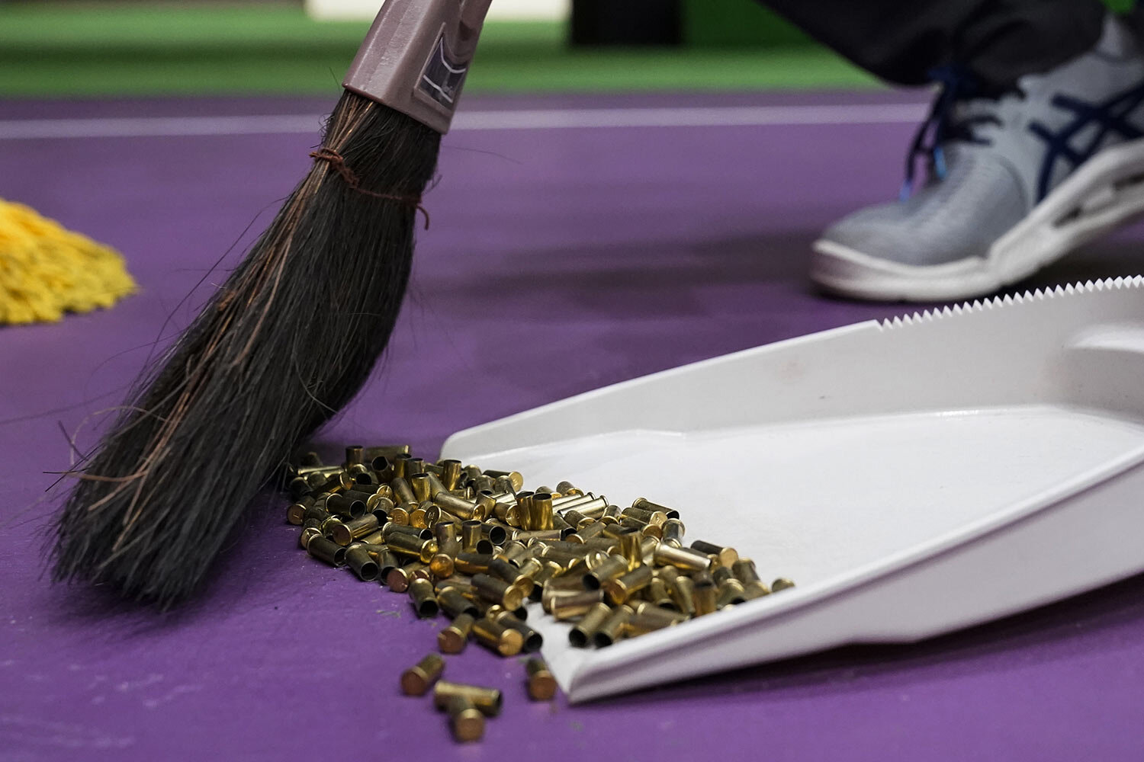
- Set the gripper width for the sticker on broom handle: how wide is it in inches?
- Approx. 0.5 inches.
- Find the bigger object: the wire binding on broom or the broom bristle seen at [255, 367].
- The broom bristle.
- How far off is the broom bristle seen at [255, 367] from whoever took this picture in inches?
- Approx. 20.4 inches.
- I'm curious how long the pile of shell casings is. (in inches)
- Approx. 5.3 inches.
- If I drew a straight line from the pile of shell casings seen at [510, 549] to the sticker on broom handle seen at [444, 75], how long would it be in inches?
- Approx. 5.8 inches.
